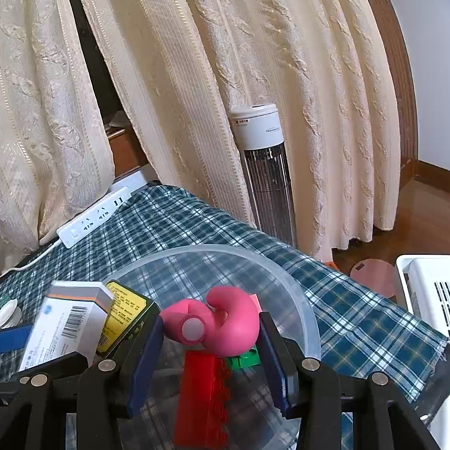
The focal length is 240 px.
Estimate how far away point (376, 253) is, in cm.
108.8
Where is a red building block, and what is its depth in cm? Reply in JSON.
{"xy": [201, 414], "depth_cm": 11.1}
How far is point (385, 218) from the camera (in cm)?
107.2
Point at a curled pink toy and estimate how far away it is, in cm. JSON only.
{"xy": [227, 331], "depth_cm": 11.0}
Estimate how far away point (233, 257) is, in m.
0.213
